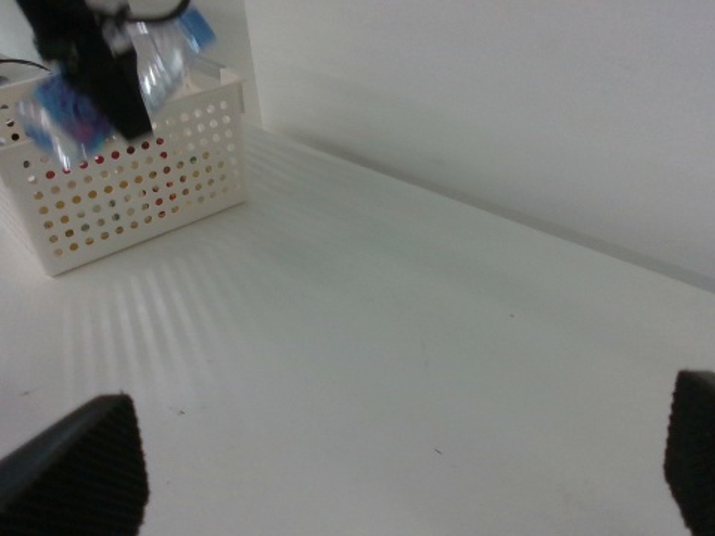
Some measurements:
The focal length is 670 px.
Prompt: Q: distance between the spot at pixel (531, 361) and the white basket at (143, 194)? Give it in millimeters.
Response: 430 mm

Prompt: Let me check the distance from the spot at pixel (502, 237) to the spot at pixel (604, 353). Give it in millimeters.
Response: 188 mm

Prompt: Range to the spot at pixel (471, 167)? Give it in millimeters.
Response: 766 mm

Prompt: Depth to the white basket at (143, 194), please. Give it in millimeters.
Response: 710 mm

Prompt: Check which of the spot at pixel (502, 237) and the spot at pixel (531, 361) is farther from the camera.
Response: the spot at pixel (502, 237)

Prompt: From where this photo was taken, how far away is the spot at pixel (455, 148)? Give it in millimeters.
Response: 770 mm

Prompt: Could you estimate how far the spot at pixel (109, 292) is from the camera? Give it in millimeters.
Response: 642 mm

